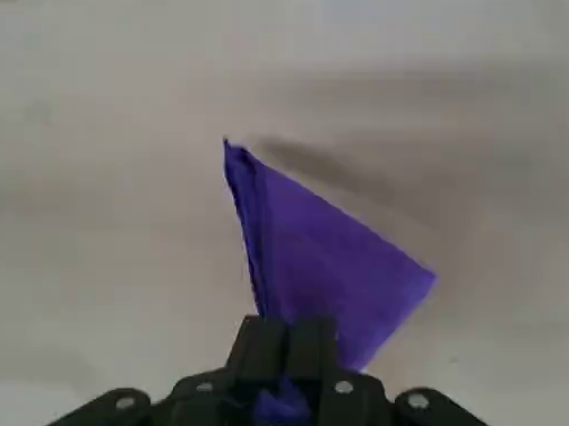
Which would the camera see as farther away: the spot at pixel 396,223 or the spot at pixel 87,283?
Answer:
the spot at pixel 87,283
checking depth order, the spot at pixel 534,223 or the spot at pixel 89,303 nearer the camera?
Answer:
the spot at pixel 534,223
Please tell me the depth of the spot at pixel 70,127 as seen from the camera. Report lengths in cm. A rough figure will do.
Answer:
49 cm
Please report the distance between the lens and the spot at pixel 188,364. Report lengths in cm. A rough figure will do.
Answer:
60 cm
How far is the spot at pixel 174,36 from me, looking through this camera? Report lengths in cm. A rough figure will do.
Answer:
42 cm
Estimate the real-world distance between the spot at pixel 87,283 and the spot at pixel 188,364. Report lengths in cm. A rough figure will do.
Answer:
17 cm
